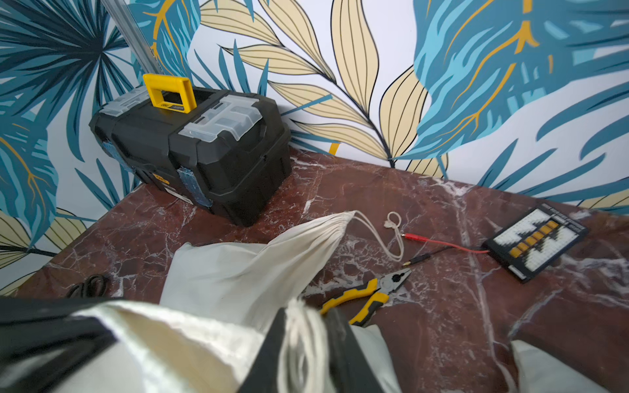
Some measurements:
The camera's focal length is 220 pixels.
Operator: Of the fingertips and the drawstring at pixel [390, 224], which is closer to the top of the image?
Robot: The drawstring at pixel [390, 224].
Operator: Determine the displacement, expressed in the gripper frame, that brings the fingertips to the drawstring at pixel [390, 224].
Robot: 0.148 m right, 0.146 m down, 0.284 m forward.
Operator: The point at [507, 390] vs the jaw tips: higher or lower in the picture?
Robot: Lower.
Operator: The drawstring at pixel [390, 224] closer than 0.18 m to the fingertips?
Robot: Nope.
